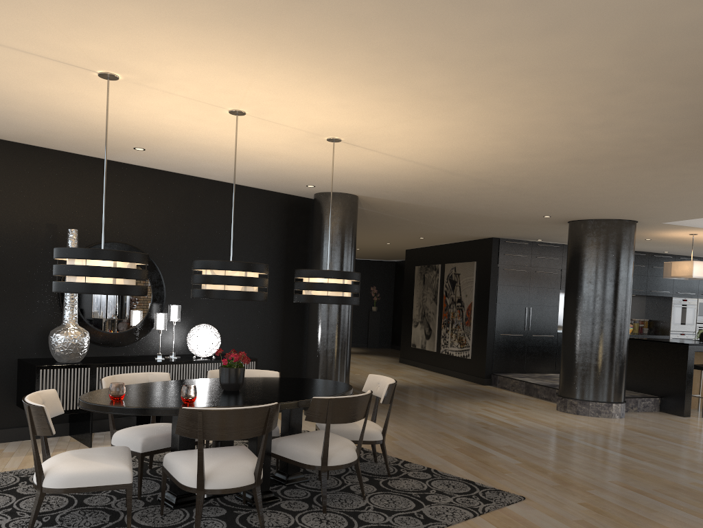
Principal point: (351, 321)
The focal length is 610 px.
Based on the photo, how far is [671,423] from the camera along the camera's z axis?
324 inches

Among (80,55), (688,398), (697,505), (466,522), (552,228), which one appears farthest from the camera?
(552,228)

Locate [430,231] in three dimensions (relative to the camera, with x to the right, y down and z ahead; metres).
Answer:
(1.40, -1.60, 10.71)

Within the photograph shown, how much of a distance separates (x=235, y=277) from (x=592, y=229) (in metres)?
6.07

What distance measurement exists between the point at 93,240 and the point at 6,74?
2.41 m

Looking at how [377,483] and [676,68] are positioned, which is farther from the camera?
[377,483]

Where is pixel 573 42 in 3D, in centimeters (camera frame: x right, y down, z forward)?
(106, -134, 290)

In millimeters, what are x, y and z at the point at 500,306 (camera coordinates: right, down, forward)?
(2755, -294, 11233)

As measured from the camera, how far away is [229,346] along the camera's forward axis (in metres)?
7.11

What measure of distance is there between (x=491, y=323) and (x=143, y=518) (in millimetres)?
8433

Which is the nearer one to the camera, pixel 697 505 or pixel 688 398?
pixel 697 505

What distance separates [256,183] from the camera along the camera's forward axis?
22.9ft

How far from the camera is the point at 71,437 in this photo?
5.86m

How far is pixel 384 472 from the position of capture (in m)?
5.13

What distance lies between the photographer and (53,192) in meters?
5.72

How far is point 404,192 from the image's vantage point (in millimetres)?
7041

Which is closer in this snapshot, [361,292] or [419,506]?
[419,506]

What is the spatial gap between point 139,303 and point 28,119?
2130 millimetres

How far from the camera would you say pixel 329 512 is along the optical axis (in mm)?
4105

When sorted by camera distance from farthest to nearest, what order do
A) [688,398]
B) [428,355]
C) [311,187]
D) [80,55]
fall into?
[428,355]
[688,398]
[311,187]
[80,55]

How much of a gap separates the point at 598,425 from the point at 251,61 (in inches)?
255

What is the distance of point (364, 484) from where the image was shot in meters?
4.75

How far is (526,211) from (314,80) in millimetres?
5095
